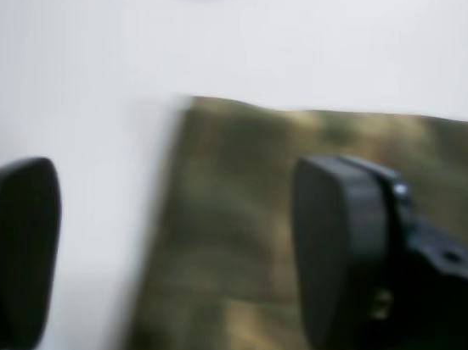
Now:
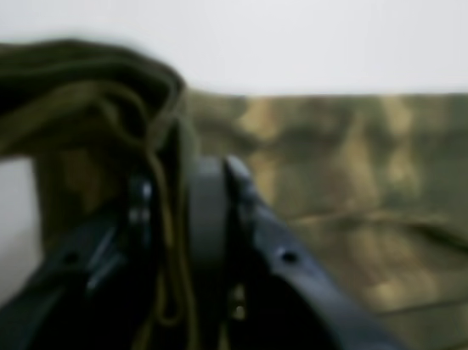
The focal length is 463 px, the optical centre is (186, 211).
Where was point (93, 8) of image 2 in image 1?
[189, 59]
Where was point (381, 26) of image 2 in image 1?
out of view
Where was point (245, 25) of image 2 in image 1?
[362, 78]
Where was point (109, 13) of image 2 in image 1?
[208, 66]
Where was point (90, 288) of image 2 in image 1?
on the gripper
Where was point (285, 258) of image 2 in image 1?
on the gripper
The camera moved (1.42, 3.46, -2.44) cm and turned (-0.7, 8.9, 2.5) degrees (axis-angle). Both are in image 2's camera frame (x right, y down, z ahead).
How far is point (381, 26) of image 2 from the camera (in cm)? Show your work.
Same point in image 1: out of view, so can't triangulate
Estimated depth ≈ 25.9 cm
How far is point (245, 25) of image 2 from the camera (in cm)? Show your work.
Same point in image 1: (362, 78)
Lens distortion: small
With the camera's turn undone = (362, 78) rotated by (0.7, -8.9, -2.5) degrees = (278, 72)
Disparity in y = 72 - 25 = 47 px
Pixels from centre = 72 - 211 = -139 px
Depth = (focal length · move down - pixels from centre · move ahead) / disparity = (463 · 3.46 - (-139) · (-2.44)) / 47 = (1601.98 - 339.16) / 47 = 1262.82 / 47 = 26.9 cm
